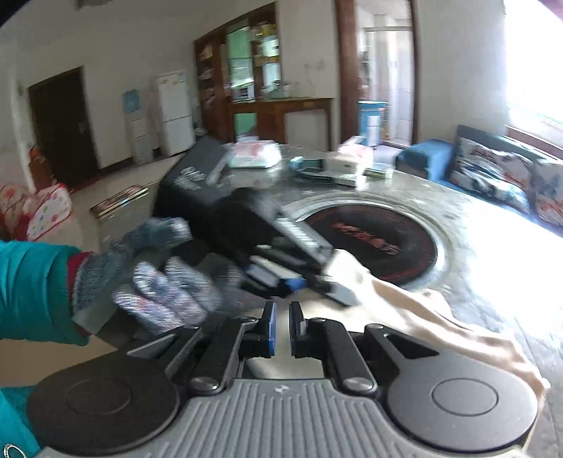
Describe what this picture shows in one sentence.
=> A black robotic gripper and a gloved hand-like device are at a table with a crumpled pale cloth on it, in a bright room with a blue sofa and a doorway in the background.
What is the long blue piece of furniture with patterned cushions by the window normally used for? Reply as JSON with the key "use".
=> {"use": "sitting"}
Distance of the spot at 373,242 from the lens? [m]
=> Approximately 0.38 metres
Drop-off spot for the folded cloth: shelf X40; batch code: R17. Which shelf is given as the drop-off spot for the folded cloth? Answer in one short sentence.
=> The drop-off spot is shelf X40.
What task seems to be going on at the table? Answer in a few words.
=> Handling a pale piece of cloth
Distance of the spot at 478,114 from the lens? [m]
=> Approximately 1.40 metres
